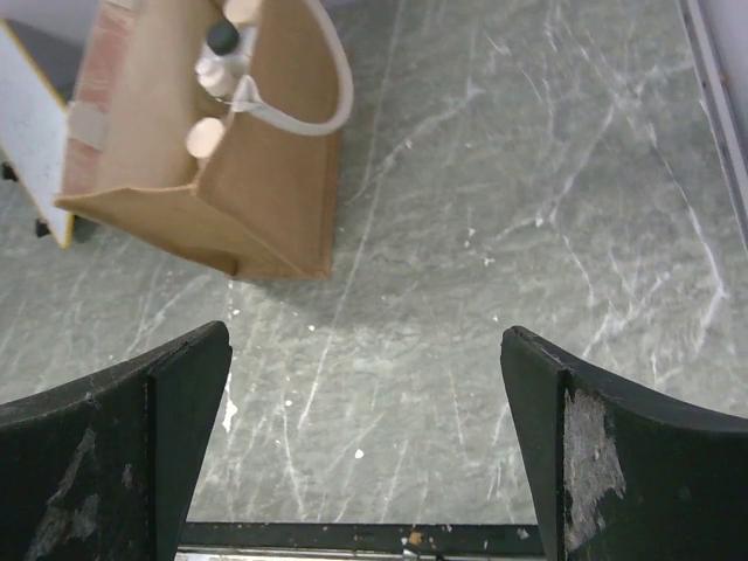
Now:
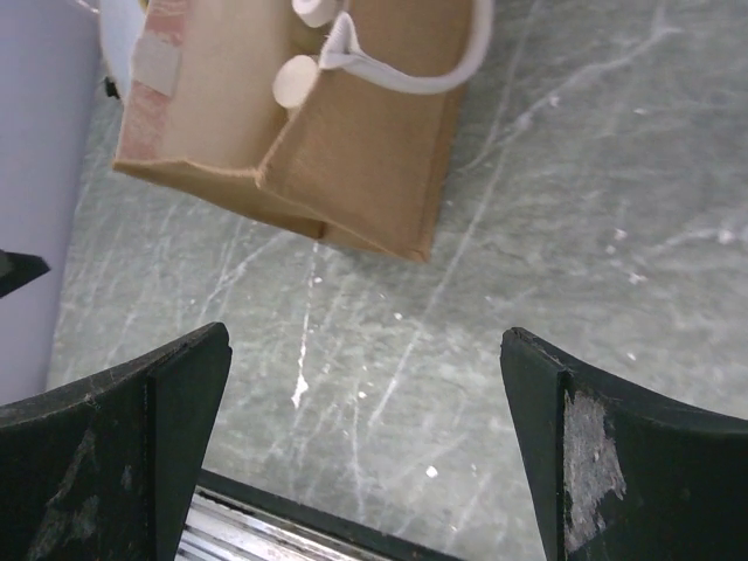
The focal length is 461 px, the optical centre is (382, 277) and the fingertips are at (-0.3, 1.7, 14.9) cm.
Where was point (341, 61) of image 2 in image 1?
[248, 107]
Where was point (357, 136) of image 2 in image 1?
[262, 169]
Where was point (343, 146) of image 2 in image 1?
[252, 175]
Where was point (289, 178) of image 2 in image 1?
[215, 194]
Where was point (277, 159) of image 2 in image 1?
[206, 177]
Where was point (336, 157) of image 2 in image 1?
[247, 183]
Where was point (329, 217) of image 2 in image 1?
[248, 232]
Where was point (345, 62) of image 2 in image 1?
[250, 108]
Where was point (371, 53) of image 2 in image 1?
[269, 102]
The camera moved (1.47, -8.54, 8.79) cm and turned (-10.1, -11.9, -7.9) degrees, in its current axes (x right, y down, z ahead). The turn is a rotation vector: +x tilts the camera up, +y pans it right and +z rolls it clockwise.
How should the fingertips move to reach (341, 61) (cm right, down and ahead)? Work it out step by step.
Match in image 1: (248, 107)
Lens distortion: small
With the camera's turn undone = (248, 107) rotated by (10.1, 11.9, 7.9) degrees = (371, 3)
Parallax in y = 3 − 61 = -58 px
Pixels from centre = 3 − 277 = -274 px
Depth = (focal length × move down − pixels from centre × move ahead) ÷ parallax = (461 × (-8.54) − (-274) × 8.79) ÷ (-58) = (-3936.94 − (-2408.46)) ÷ (-58) = -1528.48 ÷ (-58) = 26.4 cm
Right of the camera = (x − centre x) × depth ÷ focal length = (341 − 382) × 26.4 ÷ 461 = -2.3 cm
Down from the camera = (y − centre y) × depth ÷ focal length = (61 − 277) × 26.4 ÷ 461 = -12.4 cm
From the fingertips = (right, down, depth) − fingertips = (-2.3, -12.4, 26.4) − (-0.3, 1.7, 14.9) = (-2.0, -14.1, 11.5) cm
Between the fingers? no
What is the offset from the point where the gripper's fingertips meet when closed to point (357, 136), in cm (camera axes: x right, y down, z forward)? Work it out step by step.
Match in image 1: (262, 169)
Lens distortion: small
With the camera's turn undone = (262, 169) rotated by (10.1, 11.9, 7.9) degrees = (378, 74)
Parallax in y = 74 − 136 = -62 px
Pixels from centre = 74 − 277 = -203 px
Depth = (focal length × move down − pixels from centre × move ahead) ÷ parallax = (461 × (-8.54) − (-203) × 8.79) ÷ (-62) = (-3936.94 − (-1784.37)) ÷ (-62) = -2152.57 ÷ (-62) = 34.7 cm
Right of the camera = (x − centre x) × depth ÷ focal length = (357 − 382) × 34.7 ÷ 461 = -1.9 cm
Down from the camera = (y − centre y) × depth ÷ focal length = (136 − 277) × 34.7 ÷ 461 = -10.6 cm
From the fingertips = (right, down, depth) − fingertips = (-1.9, -10.6, 34.7) − (-0.3, 1.7, 14.9) = (-1.6, -12.3, 19.8) cm
Between the fingers? no
